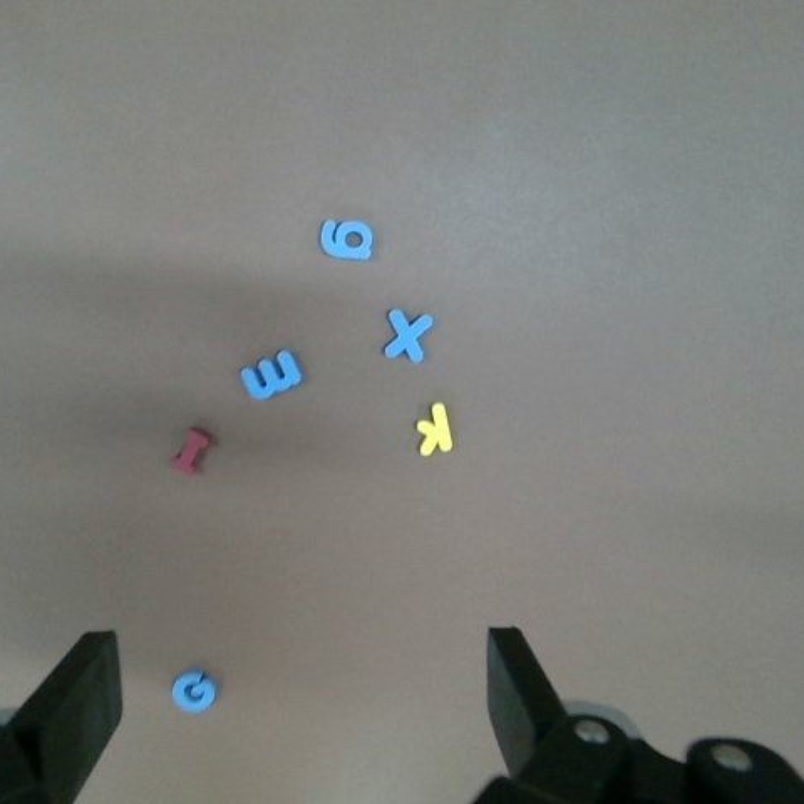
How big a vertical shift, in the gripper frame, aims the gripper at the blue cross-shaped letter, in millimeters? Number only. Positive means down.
-77

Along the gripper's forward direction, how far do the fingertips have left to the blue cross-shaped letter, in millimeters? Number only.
272

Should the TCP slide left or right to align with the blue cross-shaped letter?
right

